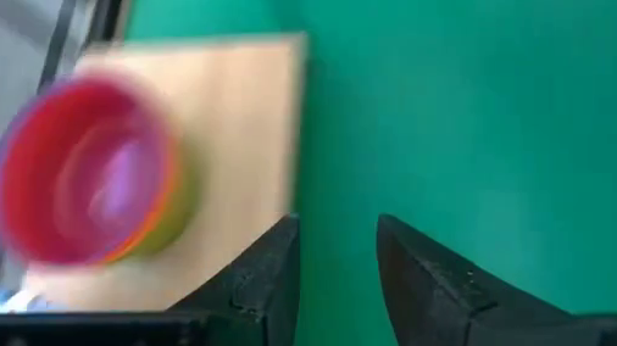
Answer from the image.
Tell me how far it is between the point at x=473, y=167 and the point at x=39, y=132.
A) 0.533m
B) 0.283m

B)

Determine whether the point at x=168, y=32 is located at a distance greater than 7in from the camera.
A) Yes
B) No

A)

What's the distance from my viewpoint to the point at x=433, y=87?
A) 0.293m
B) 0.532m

A)

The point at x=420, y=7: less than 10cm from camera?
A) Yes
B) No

B)

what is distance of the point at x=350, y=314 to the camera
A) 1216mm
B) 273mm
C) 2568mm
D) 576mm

B)

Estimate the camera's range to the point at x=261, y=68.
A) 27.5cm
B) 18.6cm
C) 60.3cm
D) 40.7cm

A)

